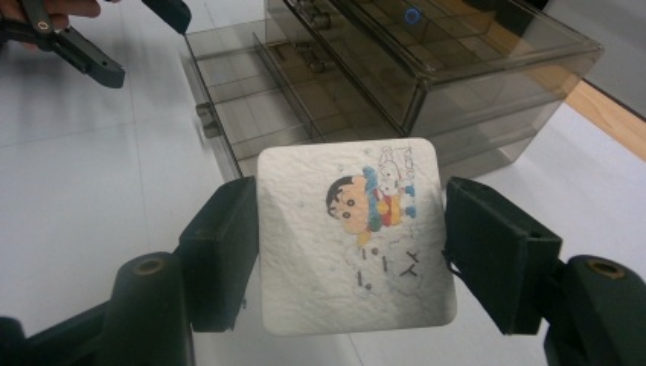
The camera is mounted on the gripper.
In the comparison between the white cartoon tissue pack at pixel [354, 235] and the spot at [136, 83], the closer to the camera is the white cartoon tissue pack at pixel [354, 235].
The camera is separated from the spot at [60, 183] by 22.3 centimetres.
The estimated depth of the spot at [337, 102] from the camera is 23.7 centimetres.
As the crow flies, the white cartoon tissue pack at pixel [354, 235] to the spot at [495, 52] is 21.6 centimetres.
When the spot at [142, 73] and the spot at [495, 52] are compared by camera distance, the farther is the spot at [142, 73].
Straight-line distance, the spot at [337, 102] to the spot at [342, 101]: 0.8 centimetres.
